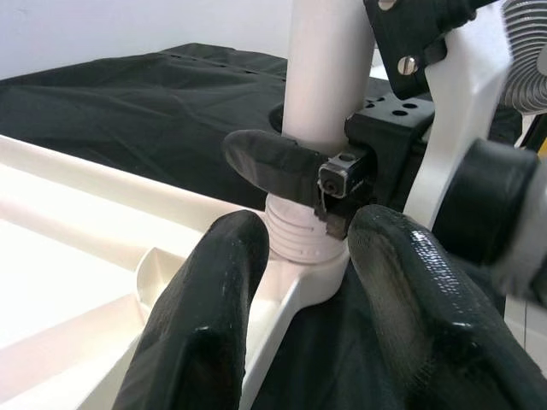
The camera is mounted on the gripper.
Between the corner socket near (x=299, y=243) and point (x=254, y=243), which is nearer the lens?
That's point (x=254, y=243).
